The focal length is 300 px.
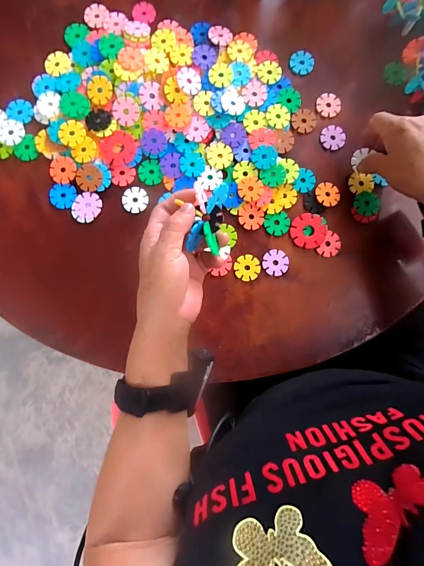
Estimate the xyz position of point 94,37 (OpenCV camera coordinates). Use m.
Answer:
(-0.146, -0.305, 0.379)

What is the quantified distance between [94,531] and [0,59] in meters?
0.529

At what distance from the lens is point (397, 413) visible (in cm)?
23.3

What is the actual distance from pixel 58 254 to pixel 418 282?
447 millimetres

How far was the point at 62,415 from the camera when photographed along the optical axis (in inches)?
34.61

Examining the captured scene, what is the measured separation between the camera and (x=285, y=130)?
38.7 centimetres

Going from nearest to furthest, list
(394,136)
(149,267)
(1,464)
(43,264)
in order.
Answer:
(149,267) < (394,136) < (43,264) < (1,464)

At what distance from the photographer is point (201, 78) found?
38.2cm

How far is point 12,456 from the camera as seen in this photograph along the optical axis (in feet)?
2.767

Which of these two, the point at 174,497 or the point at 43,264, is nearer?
the point at 174,497

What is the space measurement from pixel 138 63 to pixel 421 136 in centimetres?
33.1

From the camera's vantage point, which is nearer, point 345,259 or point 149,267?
point 149,267

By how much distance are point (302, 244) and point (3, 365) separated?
924 millimetres

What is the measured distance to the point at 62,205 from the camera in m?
0.372

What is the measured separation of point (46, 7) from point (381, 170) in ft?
1.506

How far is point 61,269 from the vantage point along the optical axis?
367 millimetres

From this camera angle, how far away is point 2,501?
2.764 ft

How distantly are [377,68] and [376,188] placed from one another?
0.165 meters

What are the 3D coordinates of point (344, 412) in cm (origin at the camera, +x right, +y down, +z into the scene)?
(11.3, 10.9, 25.8)

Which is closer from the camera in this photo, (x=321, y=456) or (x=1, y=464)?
(x=321, y=456)

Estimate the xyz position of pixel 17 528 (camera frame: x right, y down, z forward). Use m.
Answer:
(-0.545, 0.685, 0.853)

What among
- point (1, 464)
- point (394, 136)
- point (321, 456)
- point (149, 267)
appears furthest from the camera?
point (1, 464)

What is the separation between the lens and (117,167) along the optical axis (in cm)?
37.5
